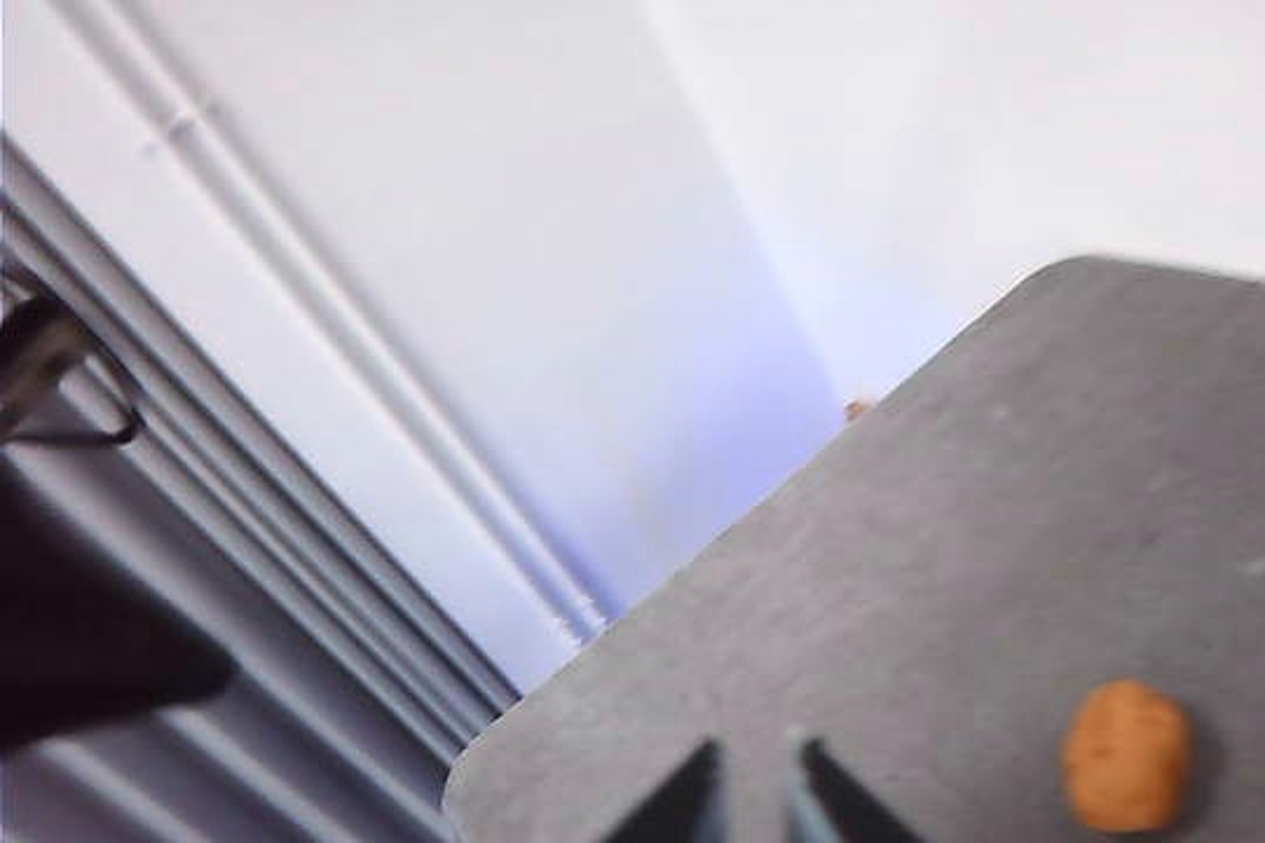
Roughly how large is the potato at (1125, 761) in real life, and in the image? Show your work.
Actual span ≈ 8.6 cm
Edge pixels: (1125, 680), (1125, 832)
Span in pixels = 832 − 680 = 152 px
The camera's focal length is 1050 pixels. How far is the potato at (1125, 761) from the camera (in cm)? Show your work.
Depth = focal length × actual span ÷ span in pixels = 1050 × 8.6 ÷ 152 = 59.4 cm
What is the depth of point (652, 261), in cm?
134.1
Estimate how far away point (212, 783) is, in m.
1.51
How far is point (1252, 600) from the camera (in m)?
0.65
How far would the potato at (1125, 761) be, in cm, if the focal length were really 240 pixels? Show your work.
Depth = focal length × actual span ÷ span in pixels = 240 × 8.6 ÷ 152 = 13.6 cm
